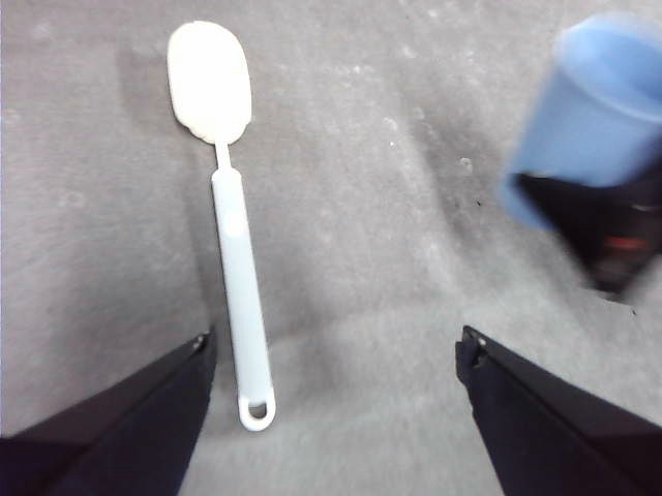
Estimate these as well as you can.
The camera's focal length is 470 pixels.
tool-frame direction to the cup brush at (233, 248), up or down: down
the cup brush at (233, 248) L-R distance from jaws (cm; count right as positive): -6
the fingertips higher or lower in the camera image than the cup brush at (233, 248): lower
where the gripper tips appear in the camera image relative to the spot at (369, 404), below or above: above
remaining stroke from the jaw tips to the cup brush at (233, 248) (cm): 16
